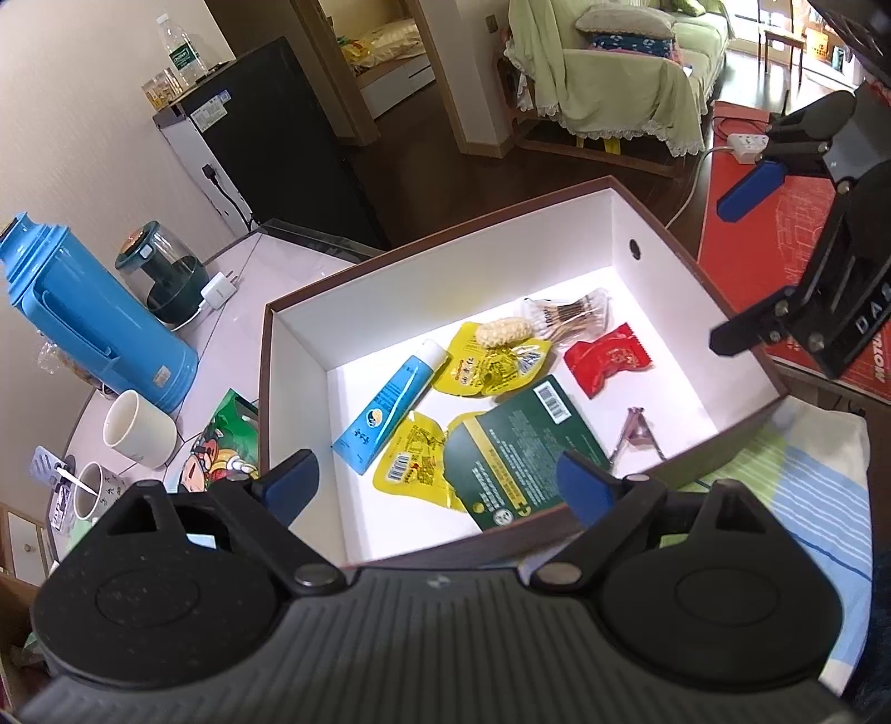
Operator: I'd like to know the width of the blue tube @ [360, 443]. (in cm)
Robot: 3.3 cm.
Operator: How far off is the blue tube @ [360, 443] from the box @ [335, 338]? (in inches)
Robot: 4.4 in.
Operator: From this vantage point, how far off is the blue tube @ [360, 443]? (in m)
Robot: 0.377 m.
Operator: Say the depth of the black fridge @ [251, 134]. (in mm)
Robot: 746 mm.
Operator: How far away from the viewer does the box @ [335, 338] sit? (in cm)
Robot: 41.4 cm.
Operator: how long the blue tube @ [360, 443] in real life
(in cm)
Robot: 14.0 cm.
